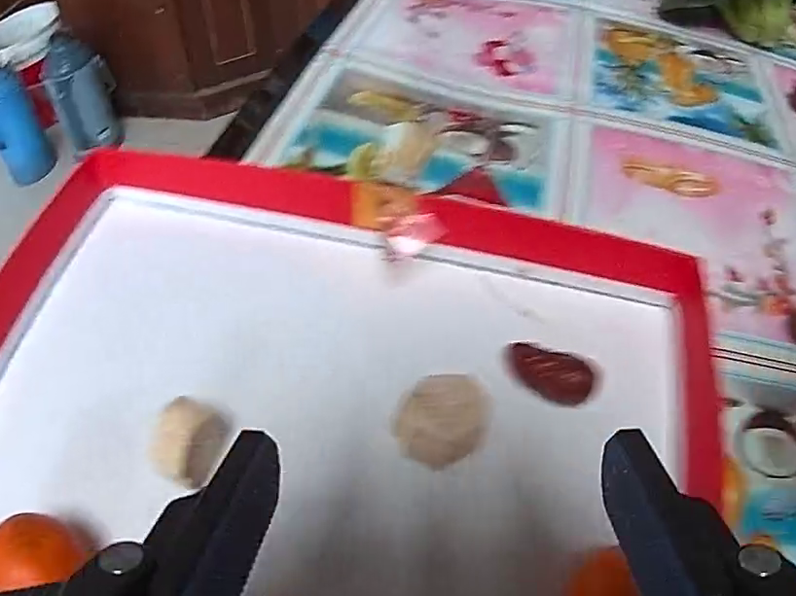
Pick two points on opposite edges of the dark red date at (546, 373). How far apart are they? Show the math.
Real size: about 3.5 cm
Edges: (504, 359), (596, 390)
Size in the image = sqrt((596 - 504)^2 + (390 - 359)^2) = 97 px
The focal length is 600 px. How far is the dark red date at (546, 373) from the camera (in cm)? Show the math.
Depth = focal length * real size / size in the image = 600 * 3.5 / 97 = 21.6 cm
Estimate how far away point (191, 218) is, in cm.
24.1
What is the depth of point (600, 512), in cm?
17.4
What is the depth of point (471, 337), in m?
0.21
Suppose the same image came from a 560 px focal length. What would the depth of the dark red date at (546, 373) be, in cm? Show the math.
Depth = focal length * real size / size in the image = 560 * 3.5 / 97 = 20.2 cm
